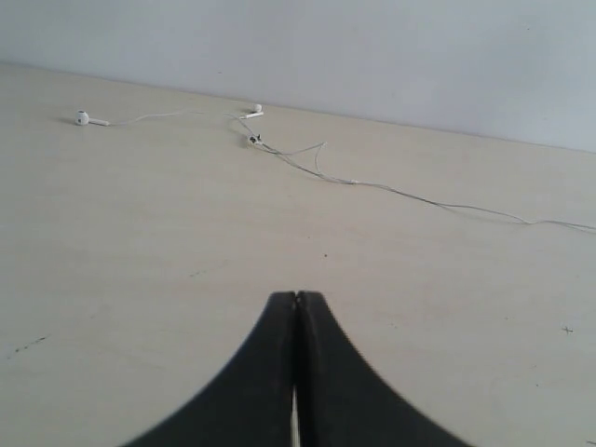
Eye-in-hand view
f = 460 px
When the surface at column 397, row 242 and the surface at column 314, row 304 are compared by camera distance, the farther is the surface at column 397, row 242.
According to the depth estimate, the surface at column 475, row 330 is 37.3 cm from the camera.
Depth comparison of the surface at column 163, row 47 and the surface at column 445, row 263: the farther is the surface at column 163, row 47.
